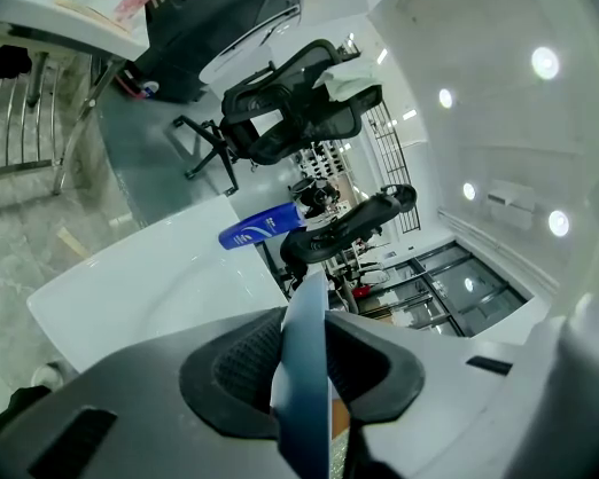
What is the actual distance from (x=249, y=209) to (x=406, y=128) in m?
6.129

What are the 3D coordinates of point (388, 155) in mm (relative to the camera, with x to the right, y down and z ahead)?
(3013, -2808, 5072)

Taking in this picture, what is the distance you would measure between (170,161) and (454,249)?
731.1 cm

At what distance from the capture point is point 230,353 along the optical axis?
6.7cm

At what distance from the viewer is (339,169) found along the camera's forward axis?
5.616 meters

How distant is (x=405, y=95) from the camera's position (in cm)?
398.7

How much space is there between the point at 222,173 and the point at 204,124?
437 millimetres

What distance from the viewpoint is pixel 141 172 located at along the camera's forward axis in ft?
2.010

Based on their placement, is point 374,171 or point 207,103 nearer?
point 207,103

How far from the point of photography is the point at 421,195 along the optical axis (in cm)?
538.1

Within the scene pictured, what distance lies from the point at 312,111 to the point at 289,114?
4.82 inches

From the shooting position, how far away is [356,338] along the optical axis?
7.8 cm

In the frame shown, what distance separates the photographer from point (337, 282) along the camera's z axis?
917 mm

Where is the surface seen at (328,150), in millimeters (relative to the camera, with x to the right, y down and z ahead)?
(1000, -3000, 5368)

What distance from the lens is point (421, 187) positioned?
17.278 feet

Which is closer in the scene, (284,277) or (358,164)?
(284,277)

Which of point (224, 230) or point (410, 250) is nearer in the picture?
point (224, 230)
